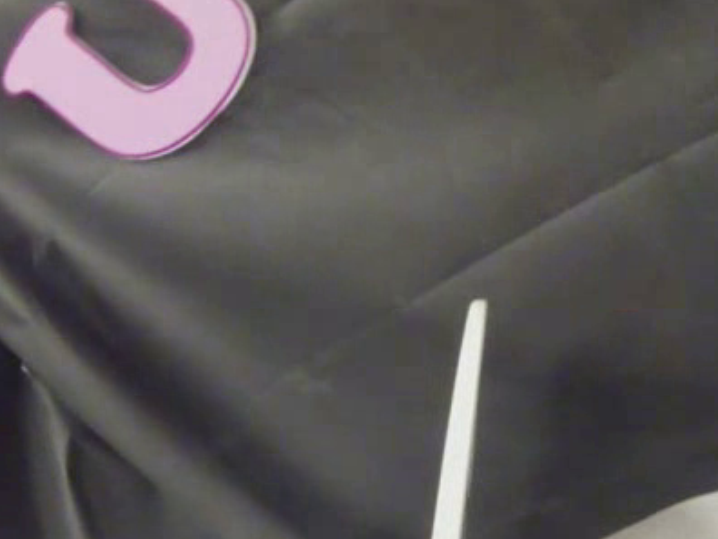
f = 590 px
Operator: If you measured from the camera, would the spot at column 281, row 140 or the spot at column 144, row 478 be closer? Answer in a sentence.
Robot: The spot at column 281, row 140 is closest.
Operator: Could you estimate how far the spot at column 124, row 530 is from the camera? In centimetres, please. Tell me briefly.
Robot: Looks like 55.1 cm.
Operator: Does the spot at column 512, row 538 lie beyond 40 cm of the camera?
Robot: Yes
Operator: I'm trying to figure out if the spot at column 662, row 516 or the spot at column 80, row 68 is closer to the camera. Which? Answer in a sentence.
Robot: Pretty sure it's the spot at column 662, row 516.
